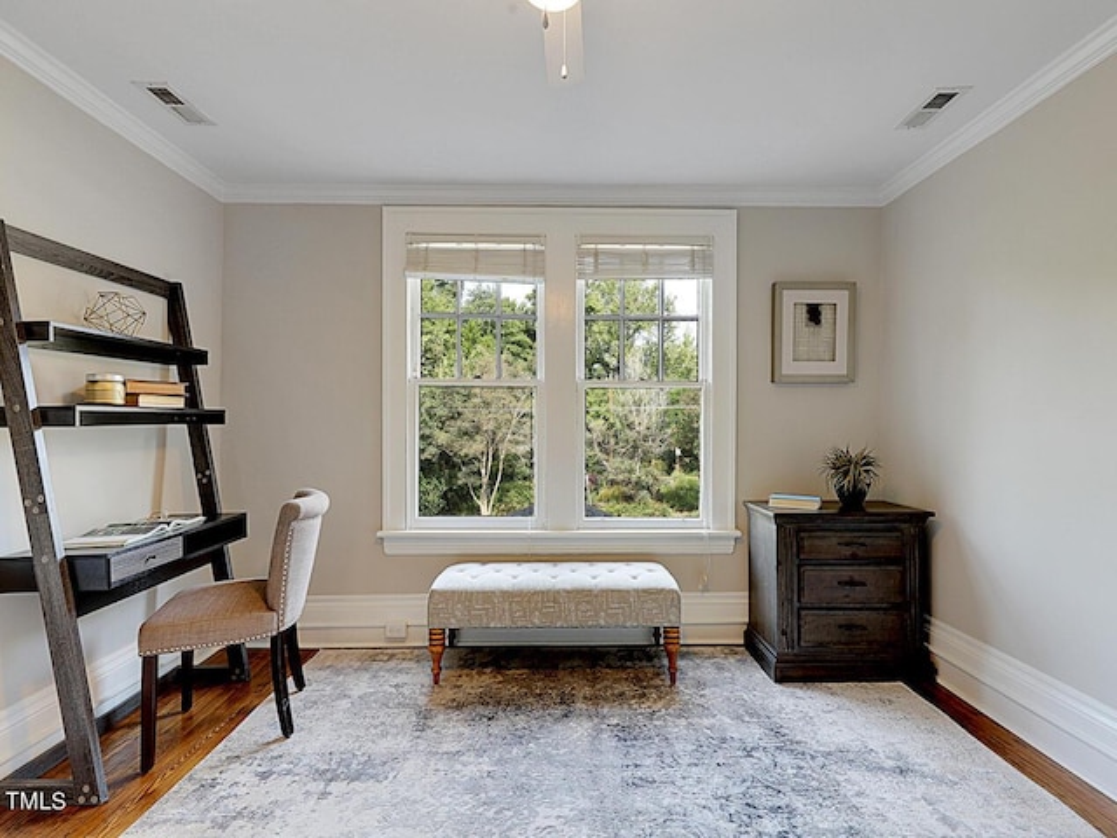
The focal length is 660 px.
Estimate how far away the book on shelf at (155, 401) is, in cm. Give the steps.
Endpoints: (124, 399), (185, 401)
True size ≈ 25.7 cm
Size in the image = √((185 - 124)² + (401 - 399)²) = 61 px
Distance from the camera = focal length · true size / size in the image = 660 · 25.7 / 61 = 278.1 cm
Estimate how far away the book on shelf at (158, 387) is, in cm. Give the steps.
Endpoints: (124, 386), (186, 389)
True size ≈ 26.4 cm
Size in the image = √((186 - 124)² + (389 - 386)²) = 62 px
Distance from the camera = focal length · true size / size in the image = 660 · 26.4 / 62 = 281.0 cm
